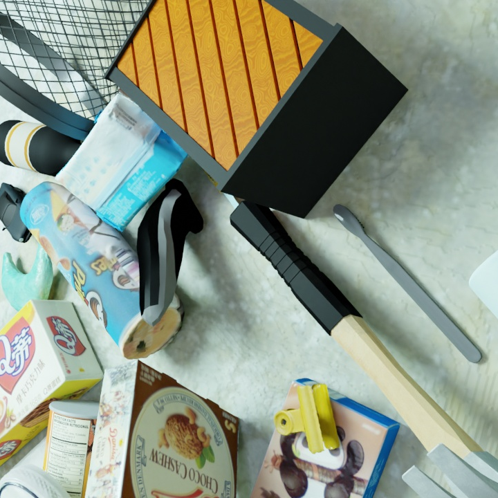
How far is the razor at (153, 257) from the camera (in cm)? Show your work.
Edges: (188, 191), (139, 304)
Actual size parallel to the image plane ≈ 11.9 cm
Size in the image = sqrt((188 - 139)^2 + (304 - 191)^2) = 123 px
Focal length ≈ 630 px
Distance from the camera = focal length * actual size / size in the image = 630 * 11.9 / 123 = 61.0 cm
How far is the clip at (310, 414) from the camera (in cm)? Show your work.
Edges: (313, 384), (313, 453)
Actual size parallel to the image plane ≈ 5.5 cm
Size in the image = 453 - 384 = 69 px
Distance from the camera = focal length * actual size / size in the image = 630 * 5.5 / 69 = 50.2 cm
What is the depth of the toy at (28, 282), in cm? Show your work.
Edges: (39, 245), (18, 310)
Actual size parallel to the image plane ≈ 8.5 cm
Size in the image = sqrt((39 - 18)^2 + (310 - 245)^2) = 68 px
Distance from the camera = focal length * actual size / size in the image = 630 * 8.5 / 68 = 78.8 cm
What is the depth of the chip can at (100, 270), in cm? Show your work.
Edges: (38, 184), (162, 348)
Actual size parallel to the image plane ≈ 22.1 cm
Size in the image = sqrt((162 - 38)^2 + (348 - 184)^2) = 206 px
Distance from the camera = focal length * actual size / size in the image = 630 * 22.1 / 206 = 67.6 cm
